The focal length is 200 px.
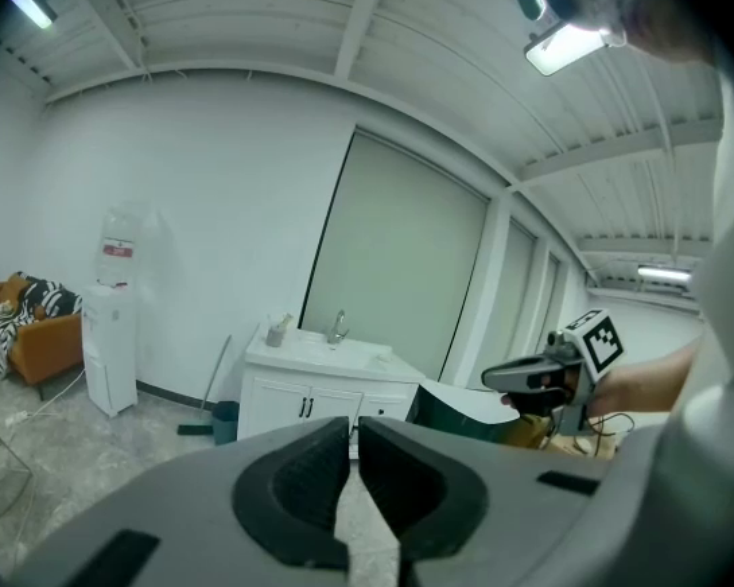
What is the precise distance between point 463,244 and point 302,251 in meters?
1.578

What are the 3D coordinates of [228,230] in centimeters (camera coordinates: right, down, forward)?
(-93.3, -44.9, 119.5)

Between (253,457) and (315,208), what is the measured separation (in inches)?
59.76

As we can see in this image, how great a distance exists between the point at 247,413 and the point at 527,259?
11.125 feet

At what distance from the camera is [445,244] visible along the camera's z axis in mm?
1905

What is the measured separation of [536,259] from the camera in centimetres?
238.5

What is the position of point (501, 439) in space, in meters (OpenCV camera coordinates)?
(1.337, 1.368, 1.486)

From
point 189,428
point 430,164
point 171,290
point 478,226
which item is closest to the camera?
point 189,428

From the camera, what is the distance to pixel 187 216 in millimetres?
1090

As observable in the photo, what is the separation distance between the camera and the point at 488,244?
1995mm

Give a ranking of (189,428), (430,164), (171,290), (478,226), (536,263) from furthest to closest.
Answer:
(536,263) > (478,226) > (430,164) > (171,290) > (189,428)

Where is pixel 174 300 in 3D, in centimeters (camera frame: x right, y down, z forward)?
(-134.8, 1.9, 108.5)

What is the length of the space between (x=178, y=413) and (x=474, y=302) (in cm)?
280.1

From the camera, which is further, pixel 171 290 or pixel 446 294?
pixel 446 294

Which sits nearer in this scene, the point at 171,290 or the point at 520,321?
the point at 171,290

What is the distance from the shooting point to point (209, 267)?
1166 millimetres

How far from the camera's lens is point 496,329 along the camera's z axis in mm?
2260

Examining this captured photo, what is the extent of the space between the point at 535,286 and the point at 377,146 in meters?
2.538

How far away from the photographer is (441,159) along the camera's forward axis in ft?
5.708

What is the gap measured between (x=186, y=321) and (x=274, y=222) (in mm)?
942

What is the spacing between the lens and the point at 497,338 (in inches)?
89.90

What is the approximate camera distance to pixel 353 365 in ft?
3.463

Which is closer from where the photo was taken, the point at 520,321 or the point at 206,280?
the point at 206,280
